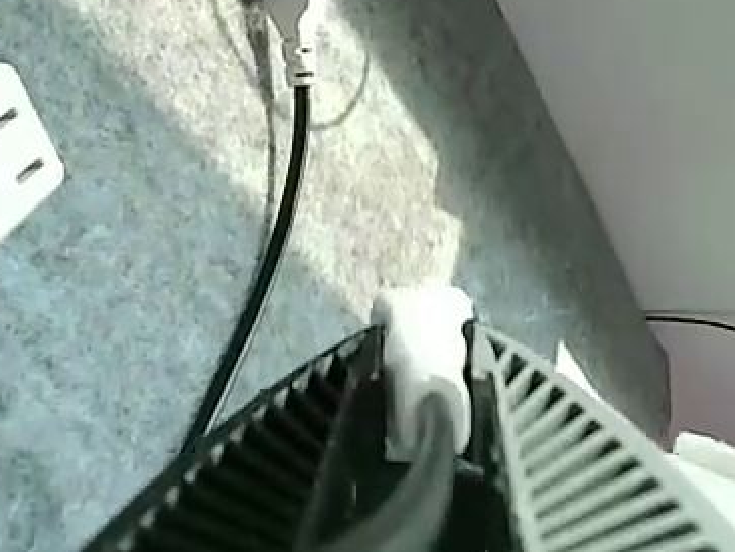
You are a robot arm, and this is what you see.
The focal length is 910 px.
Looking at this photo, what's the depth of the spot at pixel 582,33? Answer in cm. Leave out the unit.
48.0
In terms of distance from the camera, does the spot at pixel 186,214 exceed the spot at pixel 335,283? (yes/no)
No
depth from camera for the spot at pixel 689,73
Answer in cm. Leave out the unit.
48.3
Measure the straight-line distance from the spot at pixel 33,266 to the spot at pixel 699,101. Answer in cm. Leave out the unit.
40.1
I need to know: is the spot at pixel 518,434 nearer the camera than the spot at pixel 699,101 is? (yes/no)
Yes
